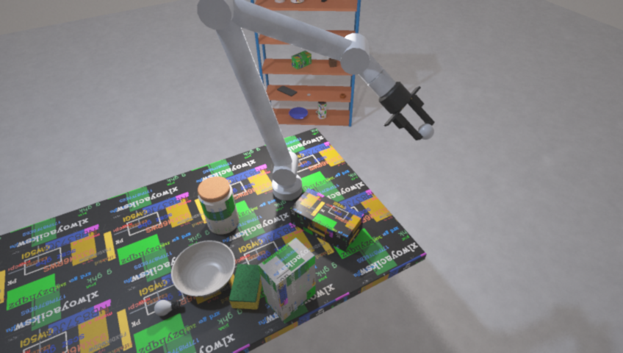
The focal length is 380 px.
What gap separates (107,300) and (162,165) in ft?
5.86

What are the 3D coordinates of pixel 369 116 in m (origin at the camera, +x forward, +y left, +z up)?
(2.895, -0.450, 0.461)

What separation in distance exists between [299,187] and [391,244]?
0.30 metres

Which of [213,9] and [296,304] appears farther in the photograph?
[296,304]

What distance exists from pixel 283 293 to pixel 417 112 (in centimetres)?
53.2

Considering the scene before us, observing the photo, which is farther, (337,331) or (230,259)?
(337,331)

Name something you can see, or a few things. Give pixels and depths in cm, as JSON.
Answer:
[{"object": "jar", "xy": [218, 204], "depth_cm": 92.0}, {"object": "sponge", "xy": [246, 287], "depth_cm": 85.5}, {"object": "ball", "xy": [426, 131], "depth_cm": 90.9}, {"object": "box", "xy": [288, 278], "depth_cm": 74.2}]

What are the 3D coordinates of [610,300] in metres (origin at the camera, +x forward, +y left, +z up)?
(1.822, -1.451, -0.600)

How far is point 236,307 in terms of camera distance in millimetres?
858

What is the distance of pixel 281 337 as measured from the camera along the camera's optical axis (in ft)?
5.64

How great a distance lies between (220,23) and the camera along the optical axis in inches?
28.88

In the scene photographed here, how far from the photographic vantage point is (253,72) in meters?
0.83

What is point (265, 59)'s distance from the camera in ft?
8.70

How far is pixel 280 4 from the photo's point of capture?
2.27m

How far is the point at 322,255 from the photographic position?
957 millimetres

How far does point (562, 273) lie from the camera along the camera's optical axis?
1926 millimetres

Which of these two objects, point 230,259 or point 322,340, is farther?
point 322,340

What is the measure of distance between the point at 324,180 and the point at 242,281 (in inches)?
16.18
